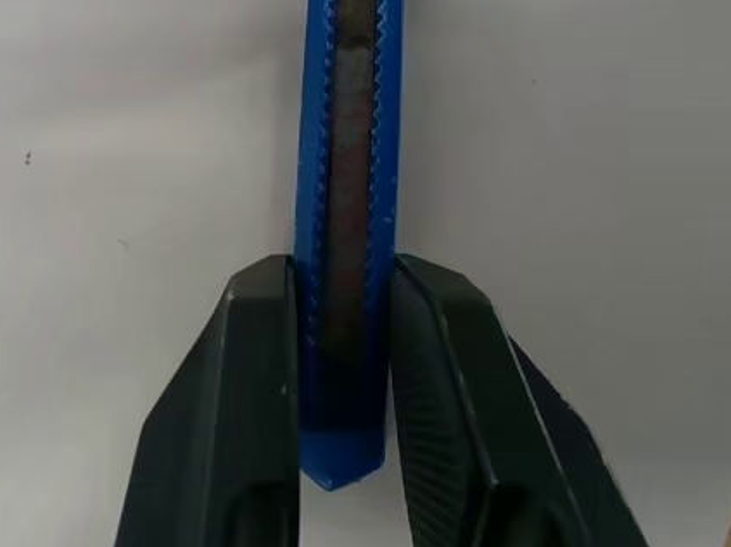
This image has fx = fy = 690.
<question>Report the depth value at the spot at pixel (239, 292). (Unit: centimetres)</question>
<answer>The spot at pixel (239, 292) sits about 8 cm away.</answer>
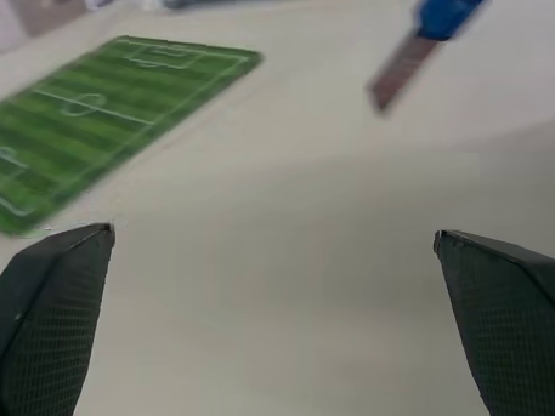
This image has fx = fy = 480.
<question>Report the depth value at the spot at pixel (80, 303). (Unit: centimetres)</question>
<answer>The spot at pixel (80, 303) sits about 8 cm away.</answer>
